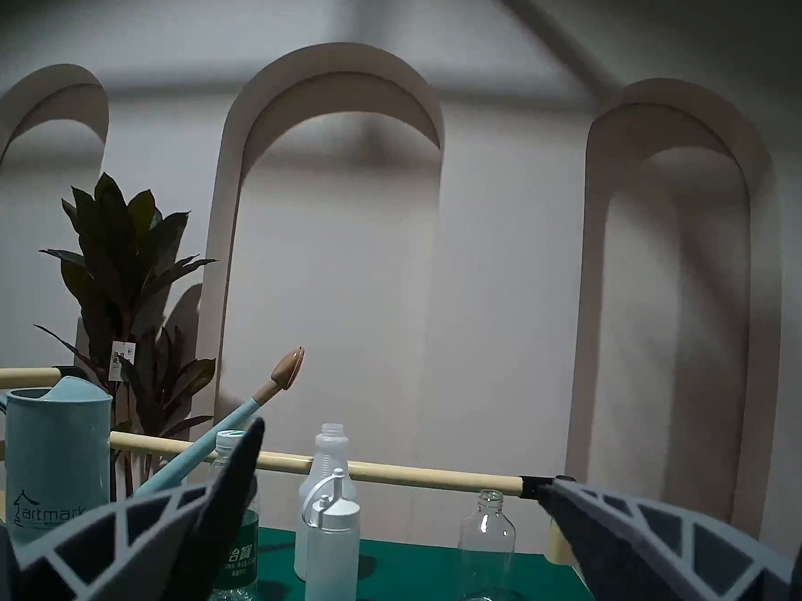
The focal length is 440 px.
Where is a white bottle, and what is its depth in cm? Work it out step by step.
Pixel: (330, 517)
Opposite edges: (307, 551), (359, 550)
Apparent size = √((359 − 307)² + (551 − 550)²) = 52 px
Real size ≈ 5.0 cm
Distance = focal length × real size / apparent size = 440 × 5.0 / 52 = 42.3 cm
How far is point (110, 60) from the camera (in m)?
1.520
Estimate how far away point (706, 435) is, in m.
1.619
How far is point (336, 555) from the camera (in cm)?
41.2
